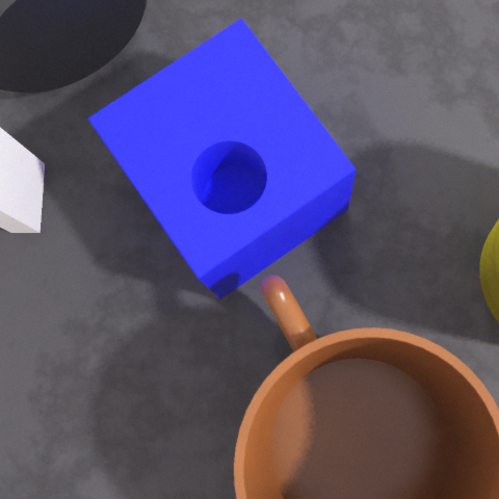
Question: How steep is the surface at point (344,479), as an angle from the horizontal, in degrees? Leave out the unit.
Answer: 0

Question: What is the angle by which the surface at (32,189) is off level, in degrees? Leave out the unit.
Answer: 90

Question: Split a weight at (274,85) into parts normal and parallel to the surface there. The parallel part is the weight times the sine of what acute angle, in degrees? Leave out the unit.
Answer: 0

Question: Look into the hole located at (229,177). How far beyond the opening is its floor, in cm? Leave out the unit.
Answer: 3.1

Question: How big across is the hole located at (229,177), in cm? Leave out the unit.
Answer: 3.0

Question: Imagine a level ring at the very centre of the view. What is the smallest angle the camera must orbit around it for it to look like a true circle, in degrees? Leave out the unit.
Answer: 12

